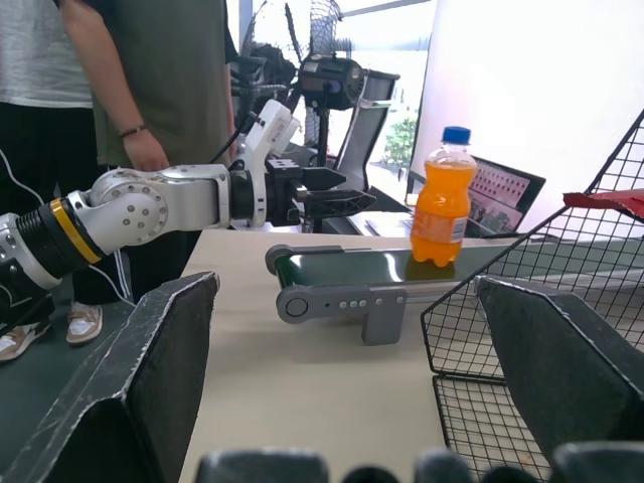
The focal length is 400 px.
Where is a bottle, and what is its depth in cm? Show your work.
Location: (439, 200)
Endpoints: (430, 262), (461, 127)
Size in the image = √((461 − 430)² + (262 − 127)²) = 139 px
Physical size ≈ 15.6 cm
Distance from the camera = focal length × physical size / size in the image = 400 × 15.6 / 139 = 44.9 cm
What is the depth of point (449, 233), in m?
0.448
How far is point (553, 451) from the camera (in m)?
0.072
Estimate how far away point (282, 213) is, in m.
0.390
